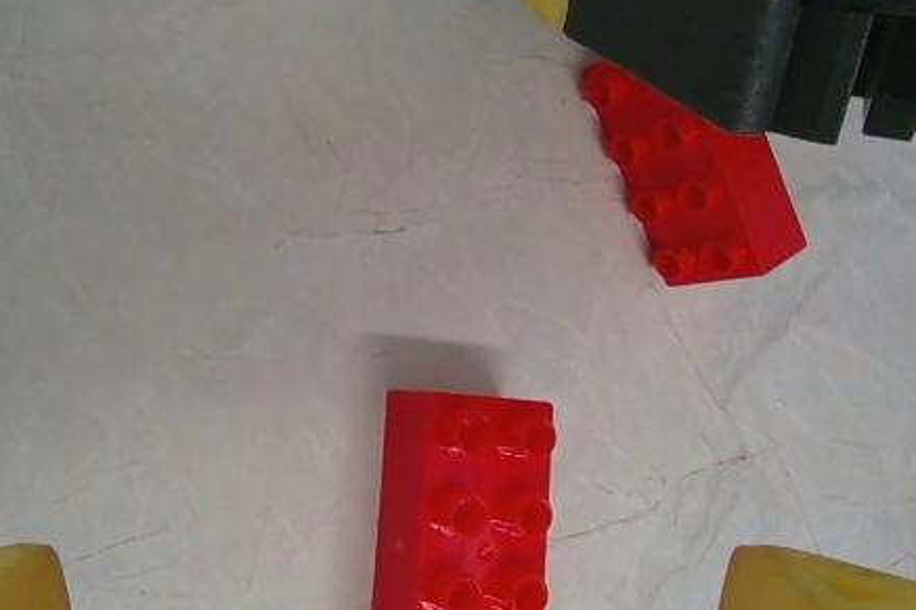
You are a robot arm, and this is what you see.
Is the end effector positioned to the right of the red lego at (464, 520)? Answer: No.
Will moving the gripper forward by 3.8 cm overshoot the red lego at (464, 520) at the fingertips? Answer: No.
